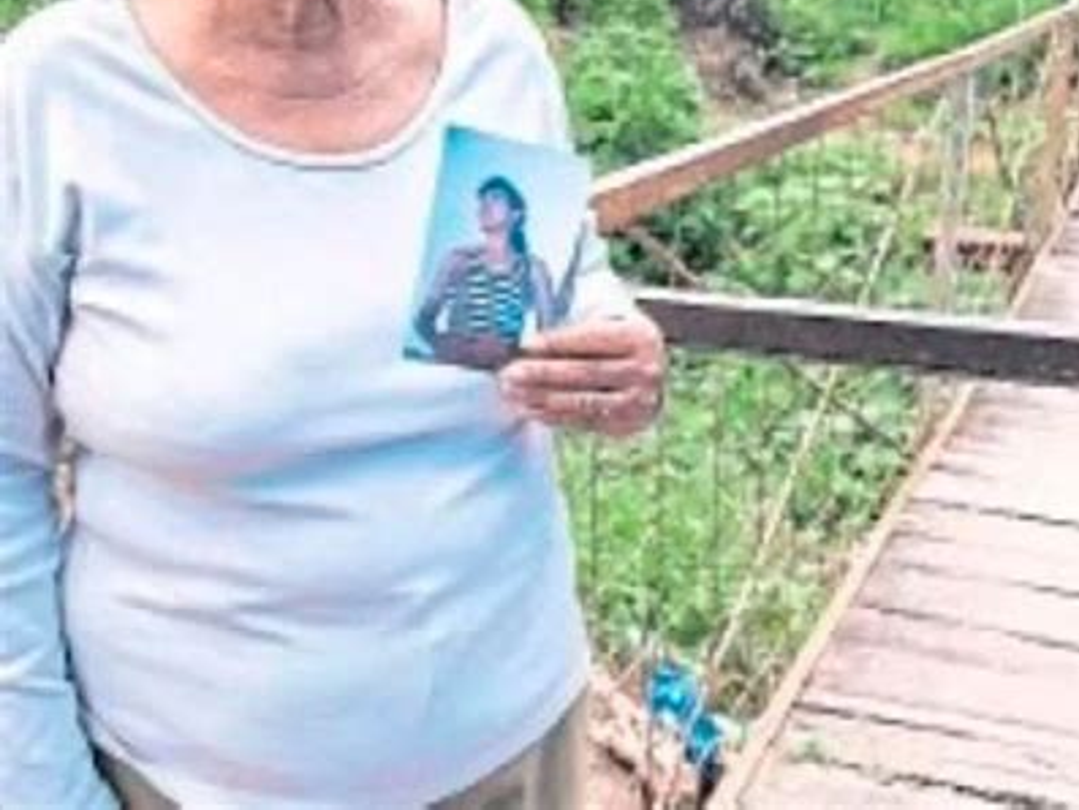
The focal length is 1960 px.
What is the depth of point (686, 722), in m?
2.889
